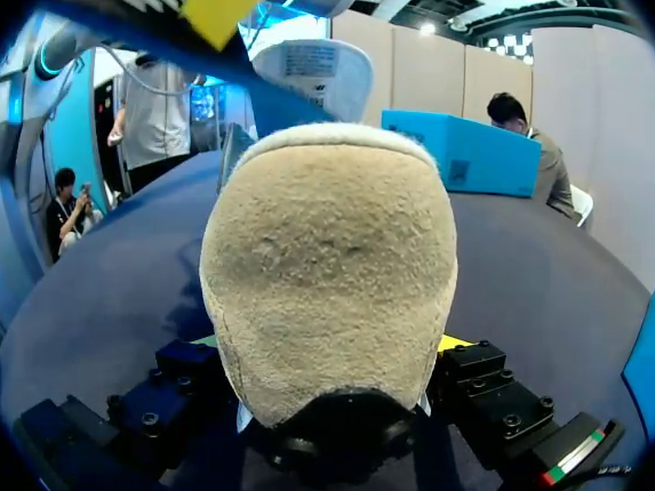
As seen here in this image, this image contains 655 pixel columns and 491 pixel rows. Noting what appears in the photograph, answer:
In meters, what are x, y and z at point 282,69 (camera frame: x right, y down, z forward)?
(-0.028, -0.109, 0.118)

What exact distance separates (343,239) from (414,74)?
248.0 cm

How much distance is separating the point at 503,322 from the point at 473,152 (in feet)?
1.131

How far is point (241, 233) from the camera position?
5.5 centimetres

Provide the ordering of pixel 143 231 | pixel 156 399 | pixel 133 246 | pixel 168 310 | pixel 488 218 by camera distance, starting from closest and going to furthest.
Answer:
pixel 156 399 < pixel 168 310 < pixel 133 246 < pixel 143 231 < pixel 488 218

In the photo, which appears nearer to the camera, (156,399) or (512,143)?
(156,399)

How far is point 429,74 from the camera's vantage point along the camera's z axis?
174.6 cm

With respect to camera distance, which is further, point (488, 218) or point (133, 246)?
point (488, 218)

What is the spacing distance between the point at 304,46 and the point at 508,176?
1.603 ft

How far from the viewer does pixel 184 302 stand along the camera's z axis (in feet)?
0.530

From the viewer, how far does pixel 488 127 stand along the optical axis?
334 mm

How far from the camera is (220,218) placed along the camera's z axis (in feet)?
0.185

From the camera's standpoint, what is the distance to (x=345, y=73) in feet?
0.403

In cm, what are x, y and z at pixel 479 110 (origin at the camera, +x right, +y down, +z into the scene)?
(158.5, -141.6, 185.4)

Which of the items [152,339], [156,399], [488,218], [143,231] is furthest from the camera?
[488,218]

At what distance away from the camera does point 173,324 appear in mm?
141

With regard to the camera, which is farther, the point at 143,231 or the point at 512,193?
the point at 512,193

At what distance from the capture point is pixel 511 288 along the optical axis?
17.2 centimetres

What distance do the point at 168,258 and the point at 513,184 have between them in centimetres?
62.3

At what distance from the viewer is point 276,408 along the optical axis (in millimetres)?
59

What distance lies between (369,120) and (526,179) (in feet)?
5.881

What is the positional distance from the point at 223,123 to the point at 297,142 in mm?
2268

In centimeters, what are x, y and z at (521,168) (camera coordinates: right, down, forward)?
(42.8, -16.9, 38.3)
